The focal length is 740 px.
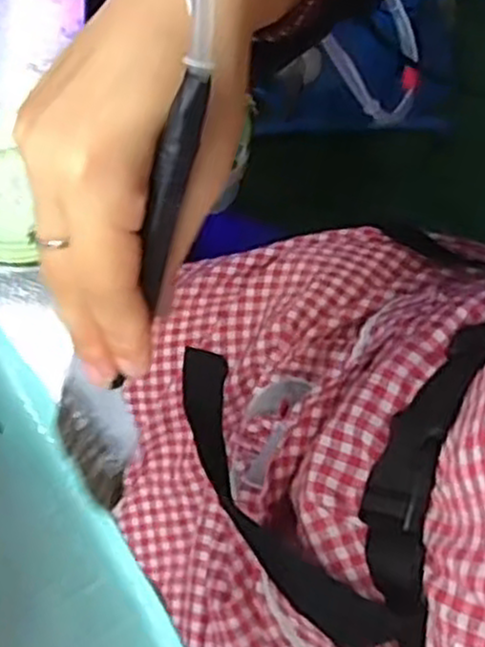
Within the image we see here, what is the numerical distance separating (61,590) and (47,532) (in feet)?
0.067

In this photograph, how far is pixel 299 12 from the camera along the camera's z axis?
0.250m

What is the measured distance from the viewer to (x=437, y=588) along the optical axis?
32.6cm

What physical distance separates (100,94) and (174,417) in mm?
397

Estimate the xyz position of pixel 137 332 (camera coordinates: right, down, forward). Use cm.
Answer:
(-3.3, 0.2, 22.5)

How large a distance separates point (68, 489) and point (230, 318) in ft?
0.925

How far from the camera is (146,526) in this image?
1.945 ft

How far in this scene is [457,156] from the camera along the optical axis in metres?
1.347

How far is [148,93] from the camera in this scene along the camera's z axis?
197 mm

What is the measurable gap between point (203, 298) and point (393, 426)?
8.62 inches

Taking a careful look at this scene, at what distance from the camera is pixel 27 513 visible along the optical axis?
268 mm

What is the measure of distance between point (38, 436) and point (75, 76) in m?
0.146

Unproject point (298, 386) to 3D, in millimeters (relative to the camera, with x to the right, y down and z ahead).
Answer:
(34, 37, 513)

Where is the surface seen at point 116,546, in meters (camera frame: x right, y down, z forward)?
(-0.048, 0.079, 0.283)

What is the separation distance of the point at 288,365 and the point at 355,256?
9.8 cm

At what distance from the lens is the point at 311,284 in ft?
1.717

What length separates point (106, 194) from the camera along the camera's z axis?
19.4cm

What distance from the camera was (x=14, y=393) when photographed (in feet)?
0.969
